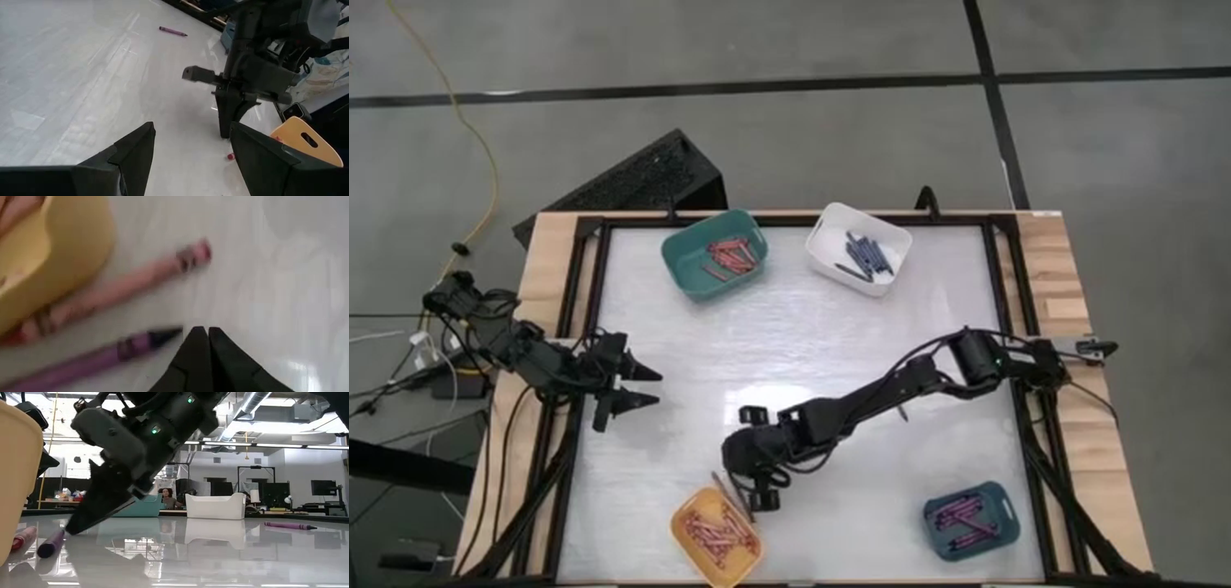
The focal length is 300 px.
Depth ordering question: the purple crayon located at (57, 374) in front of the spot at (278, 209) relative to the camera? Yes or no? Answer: Yes.
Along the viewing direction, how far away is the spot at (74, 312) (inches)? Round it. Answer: The spot at (74, 312) sits about 6 in away.
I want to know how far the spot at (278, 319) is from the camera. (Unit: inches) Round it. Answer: 6 in or so.
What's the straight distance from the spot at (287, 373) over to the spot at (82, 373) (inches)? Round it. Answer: Estimated: 4 in.
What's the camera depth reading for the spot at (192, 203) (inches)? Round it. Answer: Roughly 7 in.
